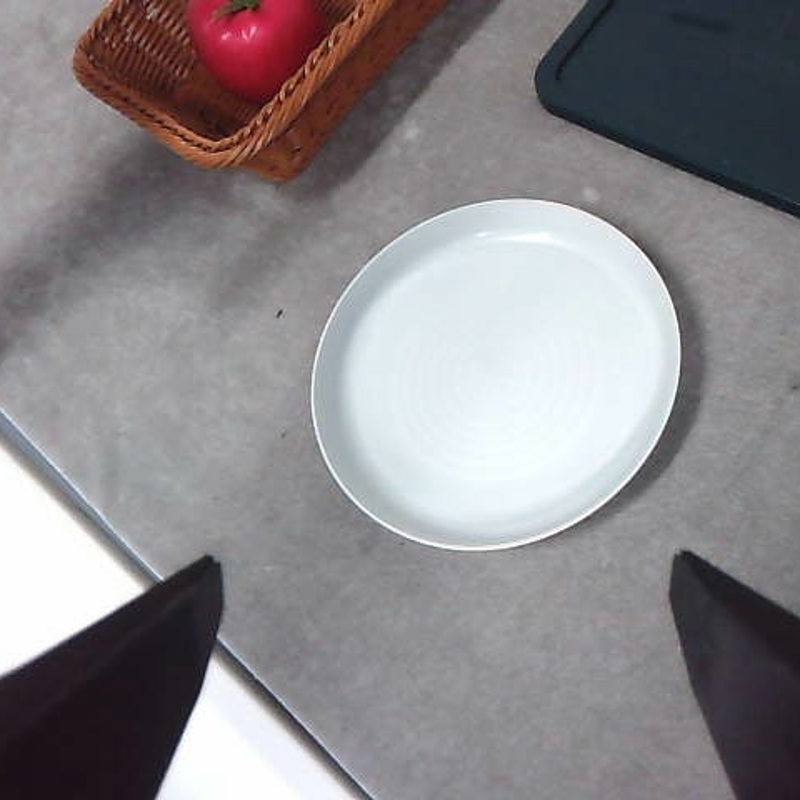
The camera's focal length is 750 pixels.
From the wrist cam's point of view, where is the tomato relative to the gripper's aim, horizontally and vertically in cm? left: 11.5 and up: 10.6
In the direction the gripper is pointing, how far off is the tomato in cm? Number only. 38.7
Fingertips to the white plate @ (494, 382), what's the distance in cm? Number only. 25.9
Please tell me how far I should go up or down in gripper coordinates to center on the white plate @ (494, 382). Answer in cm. down: 5.8
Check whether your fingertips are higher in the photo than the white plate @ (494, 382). no
